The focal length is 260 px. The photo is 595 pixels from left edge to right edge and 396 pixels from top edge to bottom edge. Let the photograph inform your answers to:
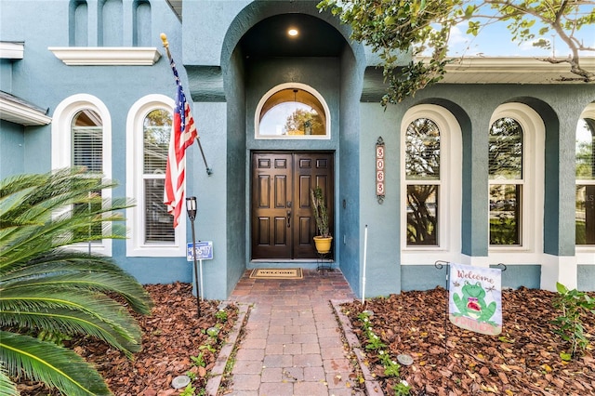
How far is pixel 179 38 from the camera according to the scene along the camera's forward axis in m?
4.38

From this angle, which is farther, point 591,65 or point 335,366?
point 591,65

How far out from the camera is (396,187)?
384 centimetres

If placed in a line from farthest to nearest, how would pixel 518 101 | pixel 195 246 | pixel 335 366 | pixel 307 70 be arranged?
pixel 307 70 → pixel 518 101 → pixel 195 246 → pixel 335 366

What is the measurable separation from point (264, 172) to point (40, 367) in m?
4.07

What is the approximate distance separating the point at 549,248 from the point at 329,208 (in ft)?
11.7

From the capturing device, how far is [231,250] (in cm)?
401

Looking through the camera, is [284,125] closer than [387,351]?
No

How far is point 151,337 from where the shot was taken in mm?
2865

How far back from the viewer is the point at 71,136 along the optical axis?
14.4 feet

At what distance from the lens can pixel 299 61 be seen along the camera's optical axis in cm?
509

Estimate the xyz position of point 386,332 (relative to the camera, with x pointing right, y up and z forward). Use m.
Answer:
(0.99, -1.50, 2.93)

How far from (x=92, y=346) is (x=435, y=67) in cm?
485

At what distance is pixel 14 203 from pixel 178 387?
1889 mm

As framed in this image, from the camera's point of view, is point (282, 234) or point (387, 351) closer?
point (387, 351)

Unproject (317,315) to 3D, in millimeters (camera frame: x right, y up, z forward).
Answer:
(260, -1531, 3420)

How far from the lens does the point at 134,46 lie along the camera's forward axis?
437 centimetres

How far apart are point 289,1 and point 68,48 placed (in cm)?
354

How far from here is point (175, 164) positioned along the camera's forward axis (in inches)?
118

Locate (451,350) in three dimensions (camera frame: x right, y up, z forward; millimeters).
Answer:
(1549, -1539, 2645)

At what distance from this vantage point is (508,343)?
9.21 feet

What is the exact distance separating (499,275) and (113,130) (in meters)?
5.55

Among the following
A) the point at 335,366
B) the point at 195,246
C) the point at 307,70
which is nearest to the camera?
the point at 335,366
